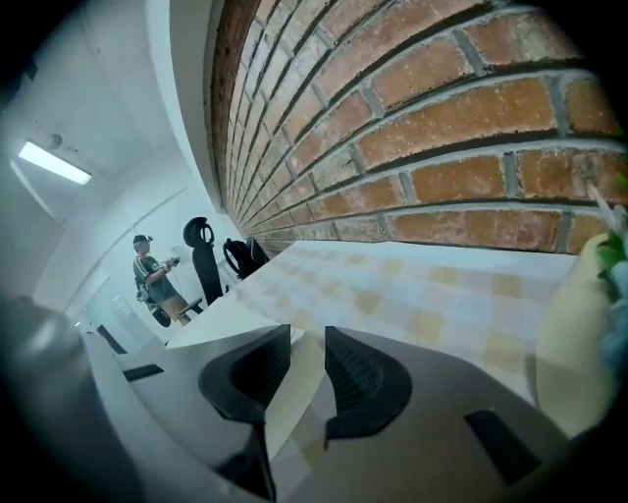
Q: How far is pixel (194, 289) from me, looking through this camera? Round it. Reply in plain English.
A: Pixel (194, 289) appears at a camera distance of 1.96 m.
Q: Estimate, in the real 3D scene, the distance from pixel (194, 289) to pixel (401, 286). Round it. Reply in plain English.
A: Between pixel (194, 289) and pixel (401, 286), the distance is 2.73 m.
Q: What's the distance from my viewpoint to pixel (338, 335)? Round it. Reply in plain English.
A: Relative to the camera, pixel (338, 335) sits at a depth of 0.09 m.
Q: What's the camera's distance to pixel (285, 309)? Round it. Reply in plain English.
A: The camera's distance to pixel (285, 309) comes out to 0.25 m.
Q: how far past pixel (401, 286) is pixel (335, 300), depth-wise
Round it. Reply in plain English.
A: Compared with pixel (401, 286), pixel (335, 300) is farther from the lens by 0.04 m.
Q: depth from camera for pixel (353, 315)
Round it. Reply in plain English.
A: Looking through the camera, pixel (353, 315) is about 0.17 m away.
